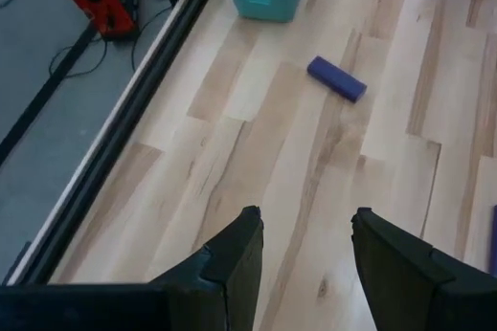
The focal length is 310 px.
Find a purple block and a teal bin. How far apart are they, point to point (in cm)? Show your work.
Purple block: at (340, 81), depth ≈ 38.1 cm
Teal bin: at (265, 10), depth ≈ 41.4 cm
Difference in the image plane ≈ 14.1 cm
Depth difference = 41.4 − 38.1 = 3.3 cm
Total distance = √(difference in the image plane² + depth difference²) = √(14.1² + 3.3²) = 14.5 cm
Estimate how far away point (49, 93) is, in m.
1.431
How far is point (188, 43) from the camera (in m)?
0.431
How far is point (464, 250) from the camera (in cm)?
32.0
